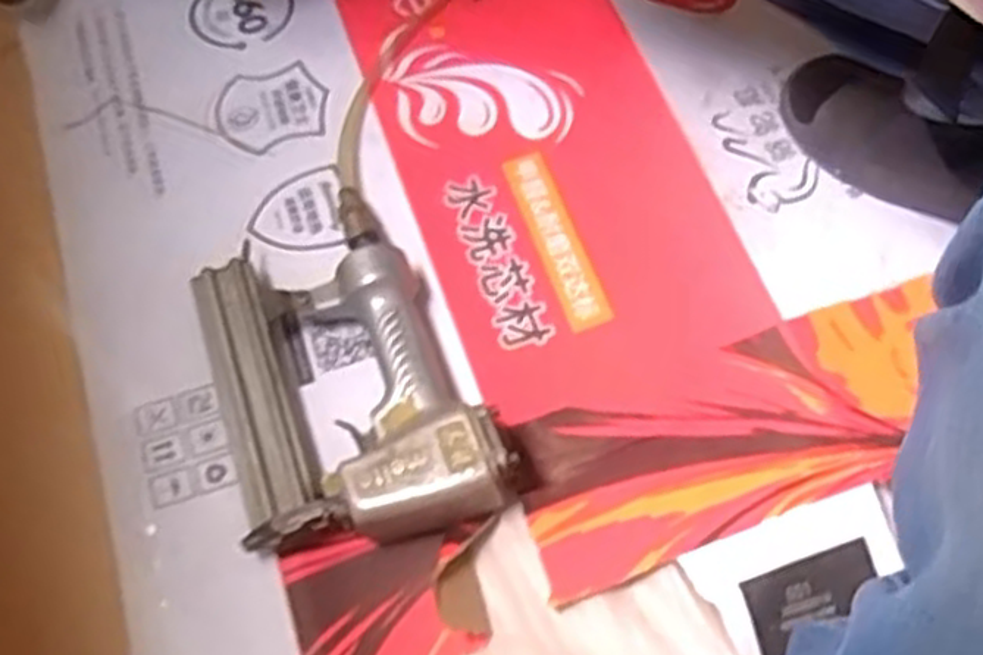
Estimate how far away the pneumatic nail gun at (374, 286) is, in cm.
67.9
